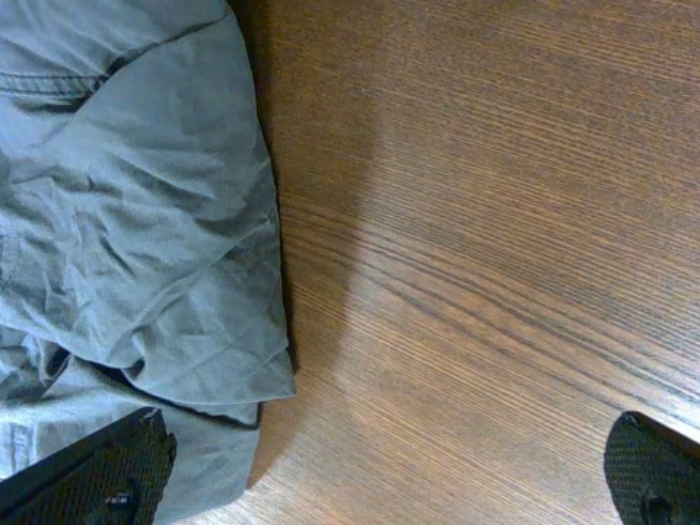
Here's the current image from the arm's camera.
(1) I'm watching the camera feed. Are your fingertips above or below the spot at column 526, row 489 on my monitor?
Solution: above
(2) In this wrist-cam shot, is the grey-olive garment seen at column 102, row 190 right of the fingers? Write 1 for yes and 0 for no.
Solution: 0
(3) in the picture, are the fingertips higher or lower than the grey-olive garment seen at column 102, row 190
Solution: lower
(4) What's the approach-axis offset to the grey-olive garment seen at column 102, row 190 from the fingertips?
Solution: ~16.5 centimeters
